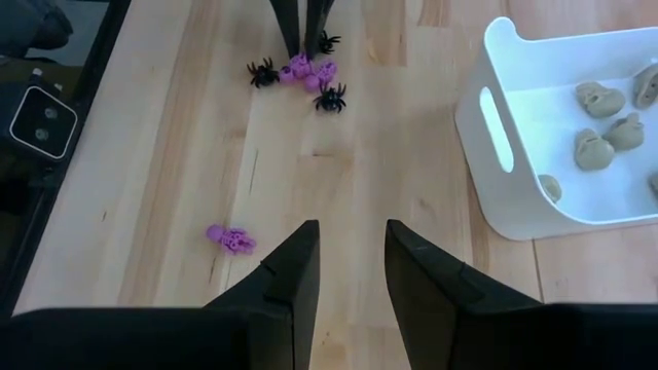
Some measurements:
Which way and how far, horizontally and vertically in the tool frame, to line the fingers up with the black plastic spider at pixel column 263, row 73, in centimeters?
To center the black plastic spider at pixel column 263, row 73 on the tool axis, the gripper moves 6.7 centimeters to the left and 4.3 centimeters up.

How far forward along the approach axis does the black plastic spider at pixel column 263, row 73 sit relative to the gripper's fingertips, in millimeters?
Along the tool axis, the black plastic spider at pixel column 263, row 73 sits beyond the tool tip by 211 millimeters.

